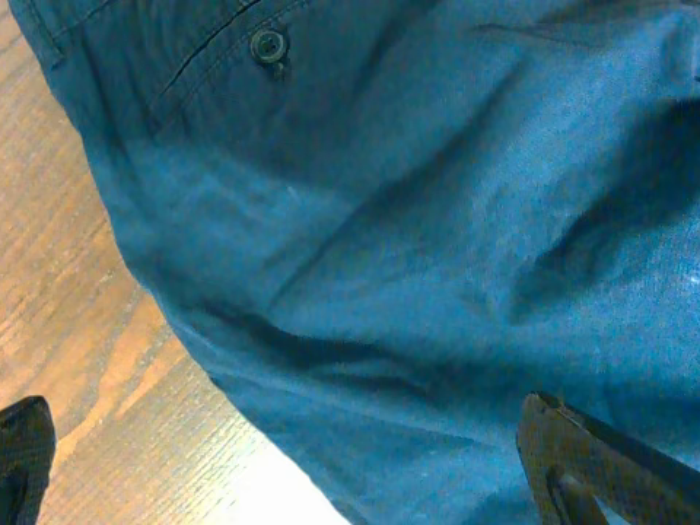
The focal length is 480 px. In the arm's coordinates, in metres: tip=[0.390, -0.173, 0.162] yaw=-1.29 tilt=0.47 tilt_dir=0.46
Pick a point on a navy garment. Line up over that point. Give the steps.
Navy garment: at (426, 187)
Going straight down, the gripper lands at: (306, 347)
Offset right in the image: about 0.047 m
Offset up in the image: about 0.067 m
Image right, in the arm's axes = (cos(yaw), sin(yaw)) = (cos(-1.29), sin(-1.29)) = (0.277, -0.961)
Image up, in the arm's axes = (-sin(yaw), cos(yaw)) = (0.961, 0.277)
Move = offset right * image right + offset up * image up = 0.047 * (0.277, -0.961) + 0.067 * (0.961, 0.277) = (0.077, -0.027) m
Goal = tip + move = (0.390, -0.173) + (0.077, -0.027) = (0.467, -0.200) m
Distance to move = sqrt(0.077^2 + (-0.027)^2) = 0.082 m
Lined up before the move (within 0.02 m)? 0.082 >= 0.02, so no
